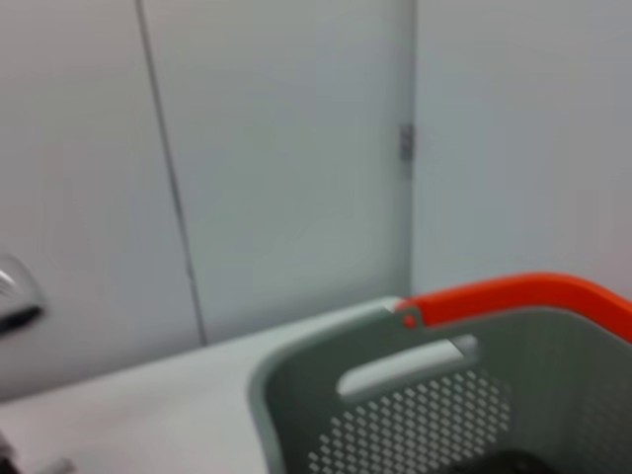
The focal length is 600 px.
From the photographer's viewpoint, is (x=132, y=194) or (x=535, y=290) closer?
(x=535, y=290)

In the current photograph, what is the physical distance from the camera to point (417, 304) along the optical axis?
0.418 meters

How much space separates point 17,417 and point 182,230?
0.256m

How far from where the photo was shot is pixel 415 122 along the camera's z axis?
0.640 m

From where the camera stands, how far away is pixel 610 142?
470mm

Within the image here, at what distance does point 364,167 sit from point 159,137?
0.722 ft

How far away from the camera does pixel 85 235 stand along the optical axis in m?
0.600

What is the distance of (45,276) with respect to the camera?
60.7cm

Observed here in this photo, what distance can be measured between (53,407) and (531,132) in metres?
0.548

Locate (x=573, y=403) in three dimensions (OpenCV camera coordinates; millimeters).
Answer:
(193, 125, 465)

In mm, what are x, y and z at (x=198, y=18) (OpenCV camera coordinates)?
(-109, -198, 537)

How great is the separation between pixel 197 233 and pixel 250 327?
0.475ft

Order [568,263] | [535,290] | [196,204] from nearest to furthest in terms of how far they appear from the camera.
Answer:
[535,290]
[568,263]
[196,204]

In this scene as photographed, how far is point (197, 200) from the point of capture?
2.034ft

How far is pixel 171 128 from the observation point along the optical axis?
57.7 cm

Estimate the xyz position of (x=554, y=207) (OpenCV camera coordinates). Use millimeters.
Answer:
(206, -29, 535)

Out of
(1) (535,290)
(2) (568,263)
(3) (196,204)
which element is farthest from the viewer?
(3) (196,204)

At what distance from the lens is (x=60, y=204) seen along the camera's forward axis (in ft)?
1.896

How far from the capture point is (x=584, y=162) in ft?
1.631

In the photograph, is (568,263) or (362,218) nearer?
(568,263)

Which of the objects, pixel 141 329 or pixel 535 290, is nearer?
pixel 535 290

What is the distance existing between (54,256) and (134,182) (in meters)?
0.110

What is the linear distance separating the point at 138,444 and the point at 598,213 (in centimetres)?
46.2
